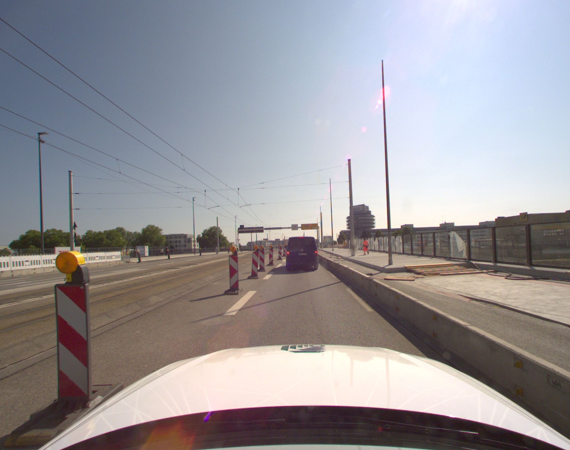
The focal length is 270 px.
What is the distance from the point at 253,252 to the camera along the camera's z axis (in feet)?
41.1

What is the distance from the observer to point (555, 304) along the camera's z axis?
6062mm

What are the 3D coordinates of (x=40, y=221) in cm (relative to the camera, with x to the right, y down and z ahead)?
(-2181, -28, 2545)

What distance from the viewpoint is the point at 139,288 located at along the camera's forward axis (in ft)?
30.4

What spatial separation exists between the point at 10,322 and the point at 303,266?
449 inches

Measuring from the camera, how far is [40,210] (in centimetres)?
2560

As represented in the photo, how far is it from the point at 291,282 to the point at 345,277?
2.40 m

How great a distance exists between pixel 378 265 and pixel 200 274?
9899 millimetres

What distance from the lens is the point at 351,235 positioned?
26648 mm

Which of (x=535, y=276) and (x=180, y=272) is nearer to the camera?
(x=535, y=276)

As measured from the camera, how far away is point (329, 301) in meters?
6.99

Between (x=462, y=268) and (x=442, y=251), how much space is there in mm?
15502

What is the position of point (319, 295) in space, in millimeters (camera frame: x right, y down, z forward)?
(1016, 2032, 7724)

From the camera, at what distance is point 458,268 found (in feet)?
41.0

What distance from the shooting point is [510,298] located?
6865 mm

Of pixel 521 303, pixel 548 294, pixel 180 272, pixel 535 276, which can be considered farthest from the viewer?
pixel 180 272

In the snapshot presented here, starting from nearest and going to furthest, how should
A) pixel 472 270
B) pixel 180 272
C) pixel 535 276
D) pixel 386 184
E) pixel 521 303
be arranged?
1. pixel 521 303
2. pixel 535 276
3. pixel 472 270
4. pixel 180 272
5. pixel 386 184

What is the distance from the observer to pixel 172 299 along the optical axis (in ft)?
25.3

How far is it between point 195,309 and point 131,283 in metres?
5.50

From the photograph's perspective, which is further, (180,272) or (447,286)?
(180,272)

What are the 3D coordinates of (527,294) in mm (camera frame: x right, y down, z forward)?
(6893, 1938, 7158)

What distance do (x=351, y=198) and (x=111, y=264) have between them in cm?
2528

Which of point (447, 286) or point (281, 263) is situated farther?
point (281, 263)
